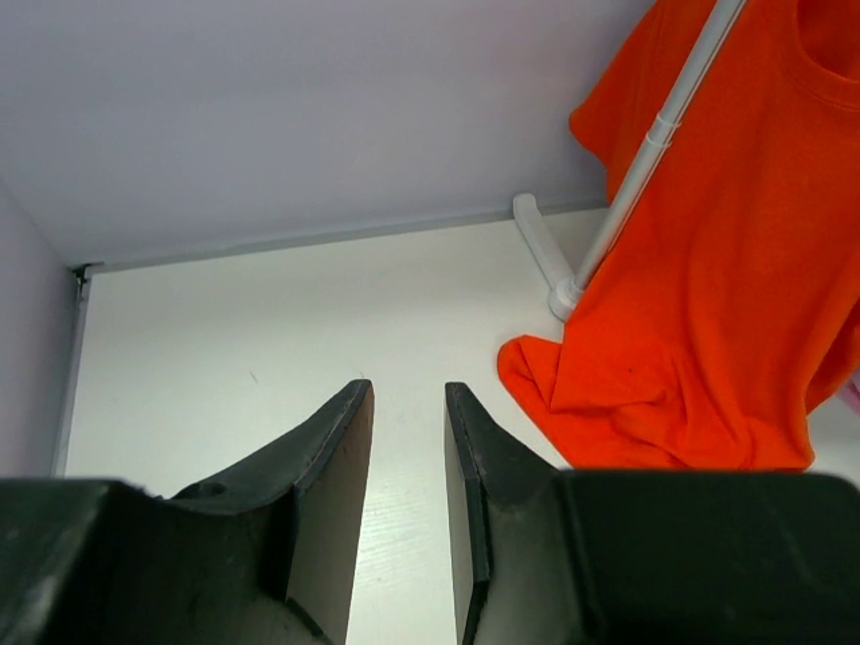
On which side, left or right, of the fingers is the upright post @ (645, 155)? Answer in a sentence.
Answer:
The side of the gripper that the upright post @ (645, 155) is on is the right.
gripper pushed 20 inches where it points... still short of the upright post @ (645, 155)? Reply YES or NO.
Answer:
NO
